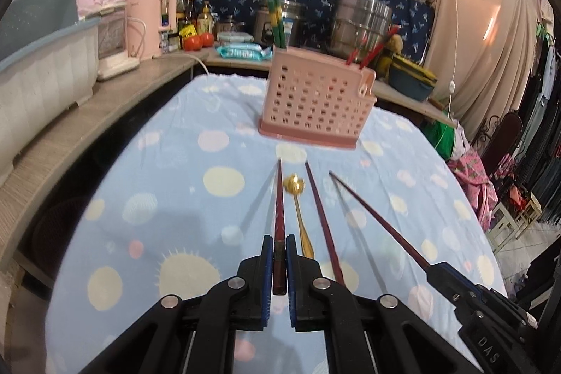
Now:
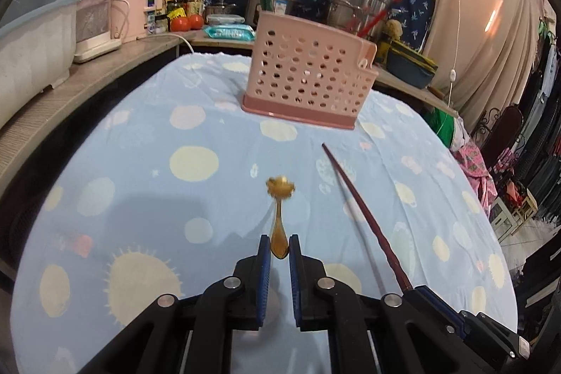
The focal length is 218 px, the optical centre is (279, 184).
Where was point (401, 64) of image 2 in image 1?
[402, 78]
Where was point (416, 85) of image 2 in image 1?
[417, 98]
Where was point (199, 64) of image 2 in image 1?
[216, 87]
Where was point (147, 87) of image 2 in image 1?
[171, 109]
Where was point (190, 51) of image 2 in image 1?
[205, 72]
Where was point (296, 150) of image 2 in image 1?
[306, 169]
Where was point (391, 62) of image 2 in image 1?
[393, 77]
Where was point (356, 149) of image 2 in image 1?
[357, 167]
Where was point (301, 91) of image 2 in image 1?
[309, 117]
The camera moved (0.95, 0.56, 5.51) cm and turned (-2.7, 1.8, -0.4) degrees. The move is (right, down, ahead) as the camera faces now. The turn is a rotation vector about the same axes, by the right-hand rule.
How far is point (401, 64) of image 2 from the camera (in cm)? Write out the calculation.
Match in image 1: (402, 78)
Lens distortion: too large to triangulate
Depth ≈ 66.8 cm
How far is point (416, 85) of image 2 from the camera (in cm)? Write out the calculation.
Match in image 1: (417, 98)
Lens distortion: too large to triangulate
Depth ≈ 70.4 cm
